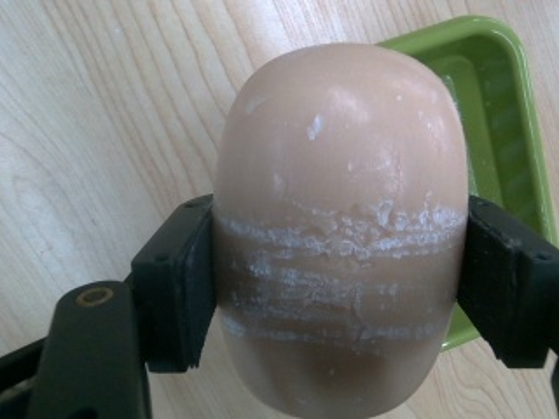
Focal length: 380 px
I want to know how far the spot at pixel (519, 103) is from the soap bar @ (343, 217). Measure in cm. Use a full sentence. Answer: In the real scene, the spot at pixel (519, 103) and the soap bar @ (343, 217) are separated by 11.6 centimetres, point to point.
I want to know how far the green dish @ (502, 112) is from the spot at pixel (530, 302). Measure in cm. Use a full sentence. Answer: In the real scene, the green dish @ (502, 112) and the spot at pixel (530, 302) are separated by 11.3 centimetres, point to point.
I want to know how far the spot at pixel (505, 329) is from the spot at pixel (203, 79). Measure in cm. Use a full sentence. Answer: In the real scene, the spot at pixel (505, 329) and the spot at pixel (203, 79) are separated by 14.6 centimetres, point to point.
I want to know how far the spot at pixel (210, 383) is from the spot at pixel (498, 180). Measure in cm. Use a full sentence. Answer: In the real scene, the spot at pixel (210, 383) and the spot at pixel (498, 180) are separated by 17.2 centimetres, point to point.
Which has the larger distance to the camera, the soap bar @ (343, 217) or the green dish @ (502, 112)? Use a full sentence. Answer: Ranking the soap bar @ (343, 217) and the green dish @ (502, 112) by depth, the farther comes out as the green dish.
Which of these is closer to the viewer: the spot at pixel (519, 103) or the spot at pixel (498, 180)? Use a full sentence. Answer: In this photo, of the spot at pixel (519, 103) and the spot at pixel (498, 180), the one closer to the camera is the spot at pixel (519, 103).
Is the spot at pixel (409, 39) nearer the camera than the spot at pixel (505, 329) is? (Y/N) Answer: N.
